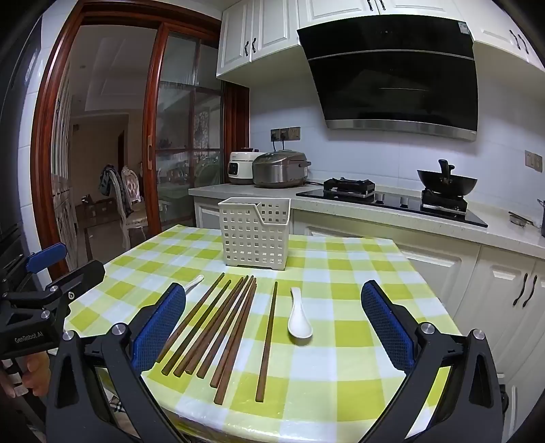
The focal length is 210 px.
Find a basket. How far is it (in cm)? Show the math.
Pixel: (255, 235)
Edges: (220, 230), (289, 234)
Size in pixels = √((289 - 220)² + (234 - 230)²) = 69 px
Physical size ≈ 15.0 cm
Distance = focal length × physical size / size in pixels = 210 × 15.0 / 69 = 45.7 cm
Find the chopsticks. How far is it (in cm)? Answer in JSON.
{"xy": [217, 322], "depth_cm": 29.5}
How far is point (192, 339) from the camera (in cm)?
25.6
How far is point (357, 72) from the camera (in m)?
0.796
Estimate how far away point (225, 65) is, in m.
1.161
